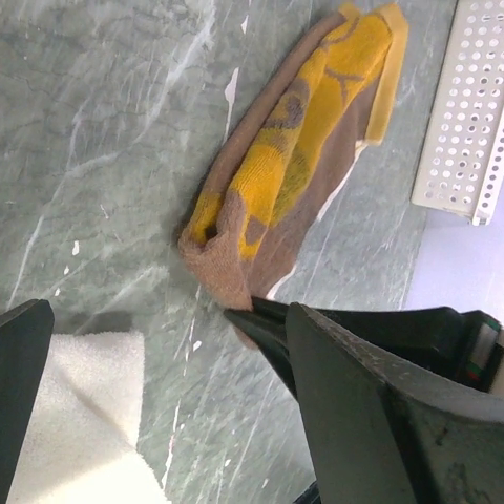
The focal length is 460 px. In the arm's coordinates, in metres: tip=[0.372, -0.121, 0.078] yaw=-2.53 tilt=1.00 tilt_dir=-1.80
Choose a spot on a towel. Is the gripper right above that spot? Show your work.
Towel: at (80, 464)
Going straight down, the gripper lands at: (40, 261)
Offset right in the picture ≈ -0.004 m
Offset up in the picture ≈ -0.090 m
Picture right, in the arm's axes = (cos(yaw), sin(yaw)) = (cos(-2.53), sin(-2.53)) = (-0.819, -0.574)
Picture up, in the arm's axes = (-sin(yaw), cos(yaw)) = (0.574, -0.819)
Move = offset right · picture right + offset up · picture up = -0.004 · (-0.819, -0.574) + (-0.090) · (0.574, -0.819) = (-0.048, 0.076) m
Goal = tip + move = (0.372, -0.121) + (-0.048, 0.076) = (0.324, -0.045) m
Distance to move = √((-0.048)² + 0.076²) = 0.090 m
Lined up (within 0.02 m)? 0.090 ≥ 0.02, so no
